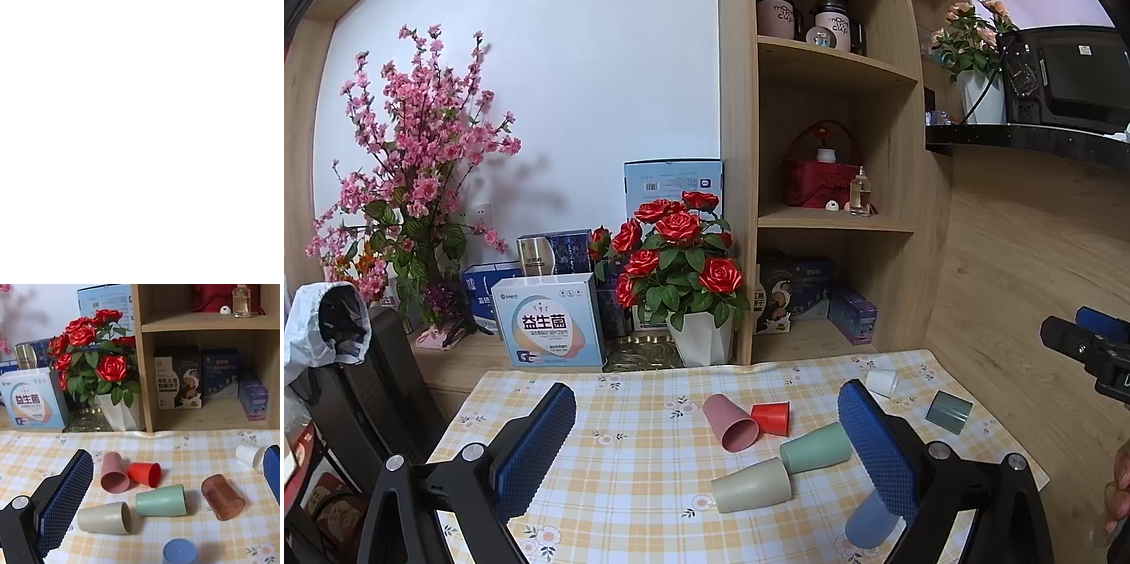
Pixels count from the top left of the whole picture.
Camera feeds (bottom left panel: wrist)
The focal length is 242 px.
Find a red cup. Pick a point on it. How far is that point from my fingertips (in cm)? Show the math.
Where the fingertips would meet: pixel (177, 456), depth ≈ 12.9 cm
Red cup: pixel (146, 474), depth ≈ 54.9 cm
Forward = object depth − fingertip depth = 54.9 − 12.9 = 42.0 cm
Right of the fingertips ≈ -7.2 cm
Down from the fingertips ≈ 16.4 cm
Distance = √(forward² + right² + down²) = √(42.0² + (-7.2)² + 16.4²) = 45.7 cm
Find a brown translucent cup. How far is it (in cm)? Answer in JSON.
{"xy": [222, 497], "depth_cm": 46.4}
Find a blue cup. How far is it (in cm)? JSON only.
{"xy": [180, 563], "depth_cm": 29.5}
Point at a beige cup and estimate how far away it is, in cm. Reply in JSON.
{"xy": [104, 517], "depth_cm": 42.3}
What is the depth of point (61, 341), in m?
0.636
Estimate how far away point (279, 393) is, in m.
0.721
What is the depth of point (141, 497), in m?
0.483
